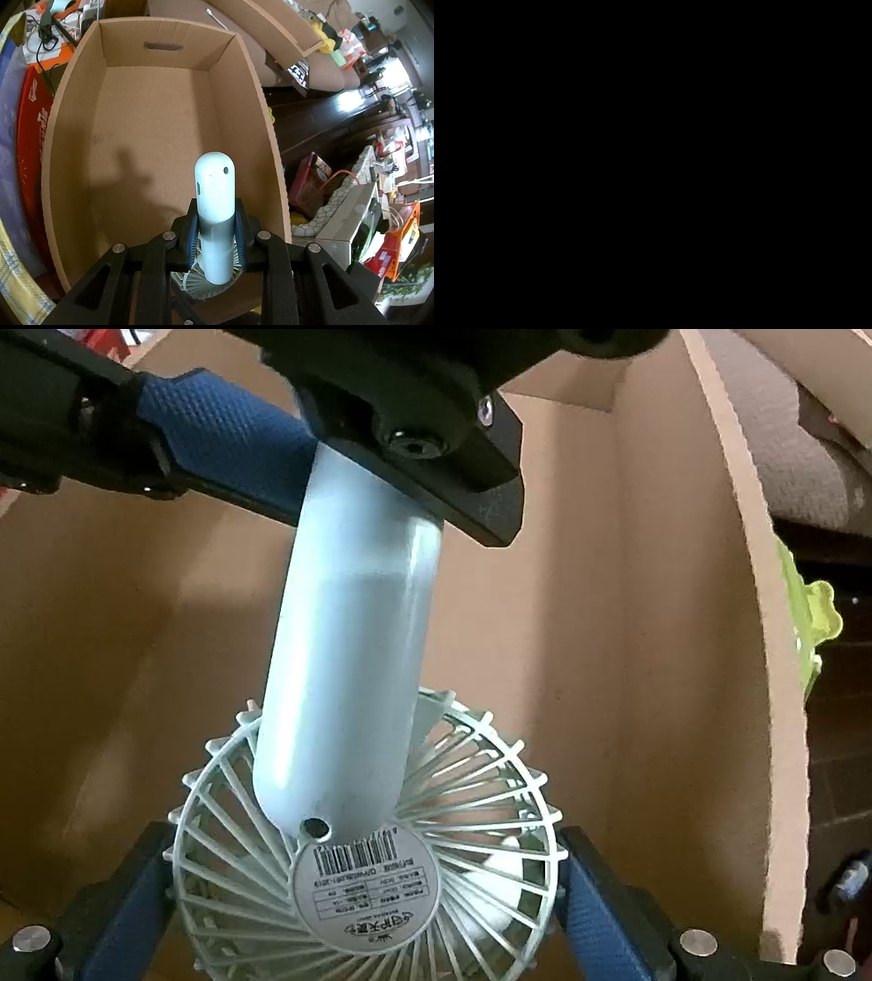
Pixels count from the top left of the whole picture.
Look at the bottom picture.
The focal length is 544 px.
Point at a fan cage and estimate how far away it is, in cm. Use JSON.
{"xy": [450, 944], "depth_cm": 9.1}
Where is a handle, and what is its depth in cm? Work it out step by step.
Position in the image: (352, 645)
Edges: (276, 636), (421, 660)
Size in the image = √((421 - 276)² + (660 - 636)²) = 147 px
Actual size ≈ 2.1 cm
Distance = focal length · actual size / size in the image = 544 · 2.1 / 147 = 7.8 cm
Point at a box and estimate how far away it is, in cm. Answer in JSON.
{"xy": [688, 645], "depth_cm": 15.3}
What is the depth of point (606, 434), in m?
0.293
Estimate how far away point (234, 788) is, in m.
0.098
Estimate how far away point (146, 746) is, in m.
0.223
